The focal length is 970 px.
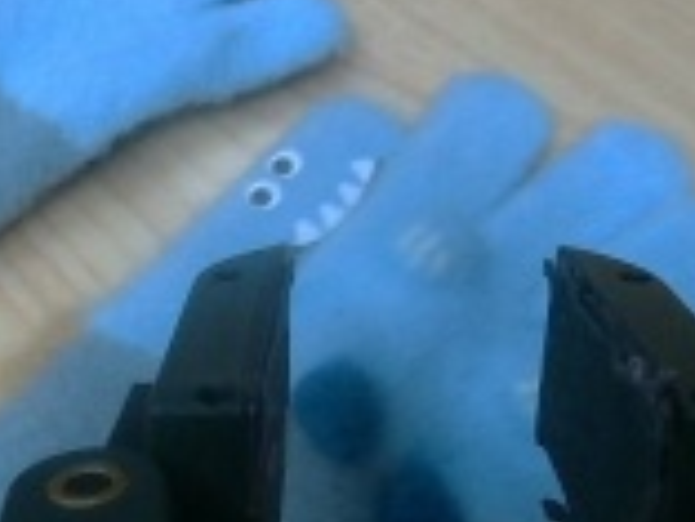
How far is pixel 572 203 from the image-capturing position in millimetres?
162

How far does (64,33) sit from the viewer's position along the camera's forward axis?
0.169m

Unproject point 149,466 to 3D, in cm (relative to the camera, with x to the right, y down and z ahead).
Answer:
(-1.5, 1.5, 7.2)

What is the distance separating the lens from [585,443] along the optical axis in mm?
90

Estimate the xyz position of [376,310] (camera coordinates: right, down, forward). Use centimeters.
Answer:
(0.4, 0.7, 14.5)

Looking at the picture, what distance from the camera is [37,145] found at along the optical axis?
158 mm

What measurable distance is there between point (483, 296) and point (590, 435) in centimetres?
6.1

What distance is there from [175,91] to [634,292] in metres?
0.098

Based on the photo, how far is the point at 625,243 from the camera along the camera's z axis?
0.155 m

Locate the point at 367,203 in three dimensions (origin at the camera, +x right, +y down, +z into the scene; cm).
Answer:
(0.3, -0.9, 15.8)

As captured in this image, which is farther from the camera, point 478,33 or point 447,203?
point 478,33

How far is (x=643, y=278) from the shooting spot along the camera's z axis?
0.313ft

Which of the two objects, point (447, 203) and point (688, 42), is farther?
point (688, 42)

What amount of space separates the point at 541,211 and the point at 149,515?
0.355ft

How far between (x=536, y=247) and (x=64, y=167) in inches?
3.07

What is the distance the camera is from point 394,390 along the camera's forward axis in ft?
0.449

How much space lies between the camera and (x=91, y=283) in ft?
0.516

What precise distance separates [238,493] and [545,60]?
5.03 inches

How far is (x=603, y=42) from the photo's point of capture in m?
0.182
